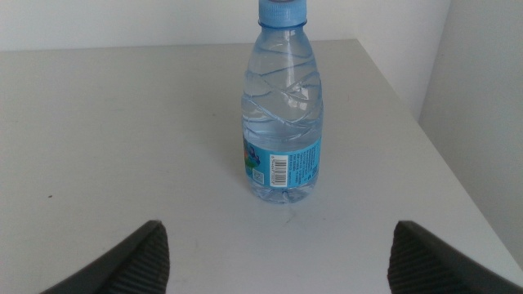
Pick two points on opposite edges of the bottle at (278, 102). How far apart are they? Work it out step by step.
Real span ≈ 6.2 cm
Edge pixels: (241, 102), (323, 102)
Apparent span = 323 − 241 = 82 px
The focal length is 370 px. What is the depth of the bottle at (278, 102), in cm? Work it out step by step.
Distance = focal length × real span / apparent span = 370 × 6.2 / 82 = 28.0 cm
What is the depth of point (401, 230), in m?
0.11
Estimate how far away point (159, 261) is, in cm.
10.9
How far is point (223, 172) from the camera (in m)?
0.36
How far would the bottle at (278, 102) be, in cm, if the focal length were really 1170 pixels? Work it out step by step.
Distance = focal length × real span / apparent span = 1170 × 6.2 / 82 = 88.5 cm
